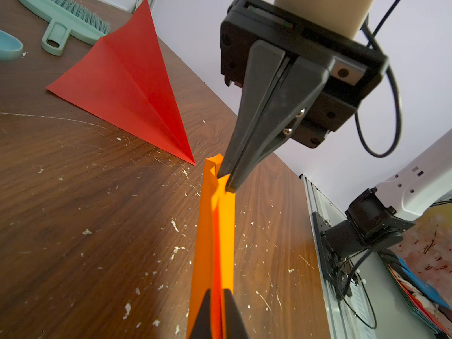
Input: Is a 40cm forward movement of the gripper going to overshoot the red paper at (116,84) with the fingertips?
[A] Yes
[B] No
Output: [A]
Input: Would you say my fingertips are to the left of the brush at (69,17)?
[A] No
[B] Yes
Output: [A]
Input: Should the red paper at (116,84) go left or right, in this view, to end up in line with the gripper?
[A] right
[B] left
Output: [A]
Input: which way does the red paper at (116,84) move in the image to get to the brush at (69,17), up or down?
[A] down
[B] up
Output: [B]
